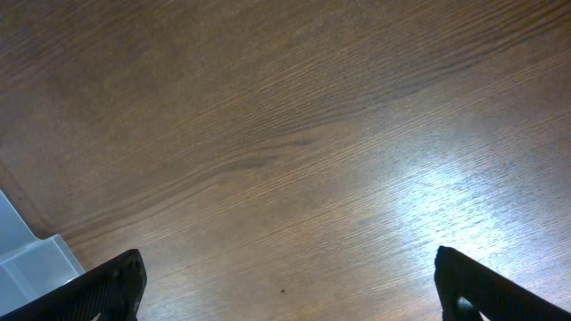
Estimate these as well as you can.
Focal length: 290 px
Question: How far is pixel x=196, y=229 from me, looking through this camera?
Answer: It's roughly 31.3 cm from the lens.

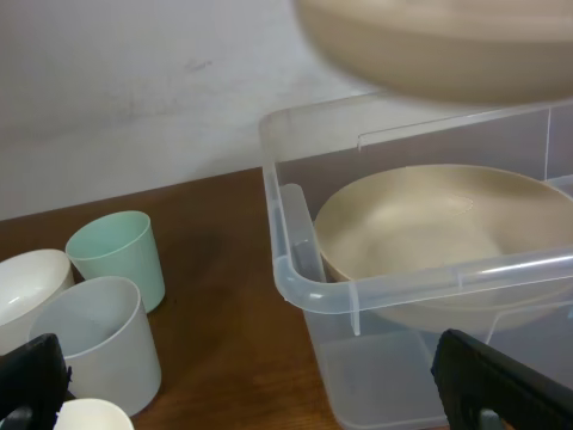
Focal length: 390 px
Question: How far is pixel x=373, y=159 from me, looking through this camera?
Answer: It's roughly 40.9 cm from the lens.

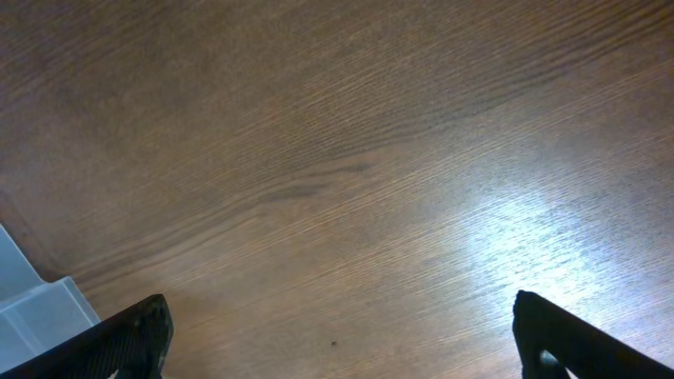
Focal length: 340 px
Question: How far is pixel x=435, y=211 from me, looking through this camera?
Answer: It's roughly 29.1 cm from the lens.

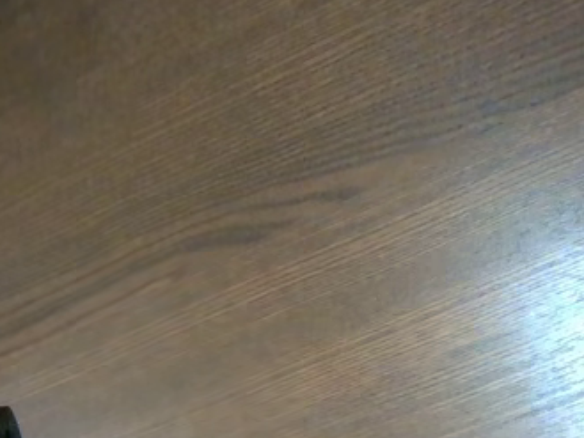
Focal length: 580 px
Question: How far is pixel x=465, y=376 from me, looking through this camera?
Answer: It's roughly 30.5 cm from the lens.

